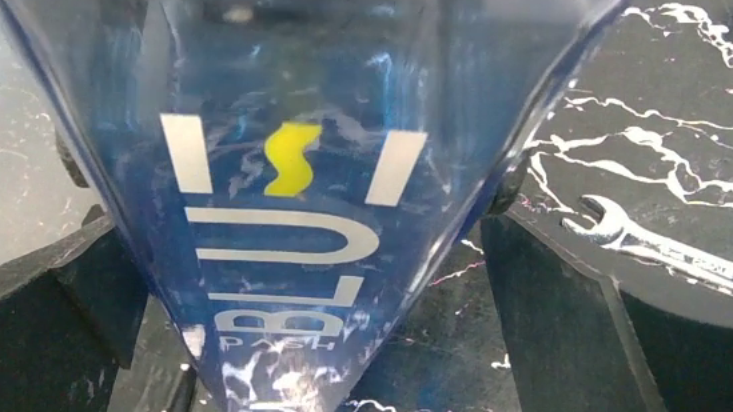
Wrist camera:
Where should a robot be, right or left of the metal spanner, to push it away from the side edge of the picture it's nearest?
A) left B) right
B)
Gripper yanks the metal spanner sideways, camera view: which way does it go, right or left?
A) left B) right
A)
